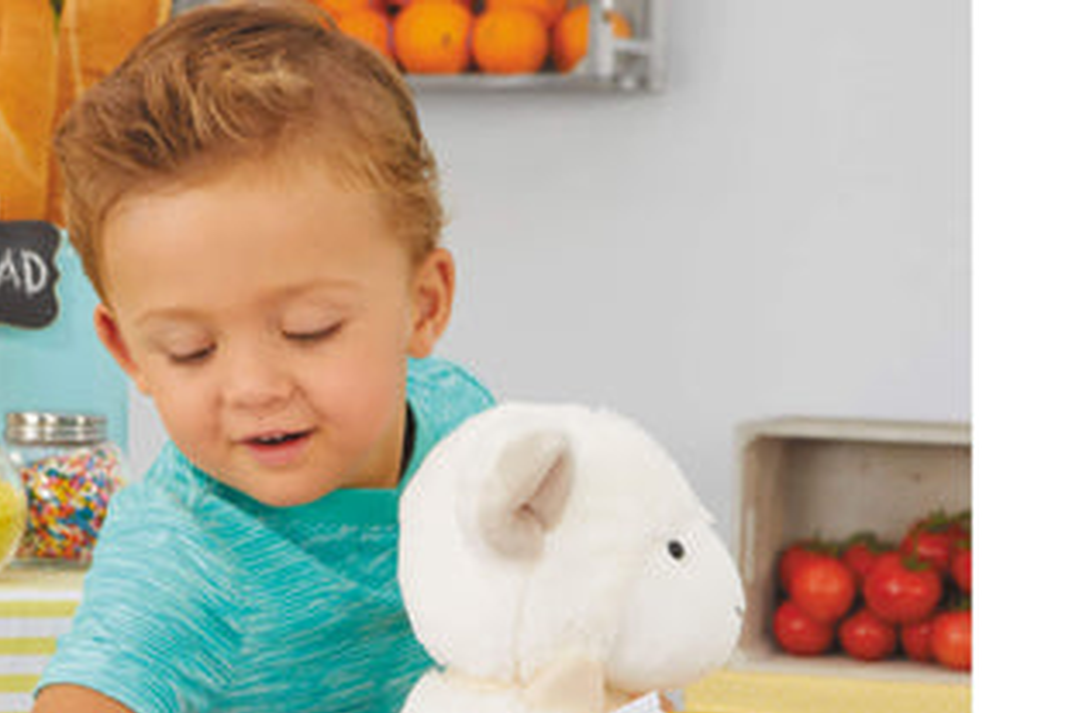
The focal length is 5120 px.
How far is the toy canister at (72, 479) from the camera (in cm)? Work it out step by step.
Opposite edges: (61, 412), (61, 563)
Physical span ≈ 10.0 cm
Span in the image = 563 - 412 = 151 px
Distance from the camera = focal length * physical span / span in the image = 5120 * 10.0 / 151 = 339.1 cm
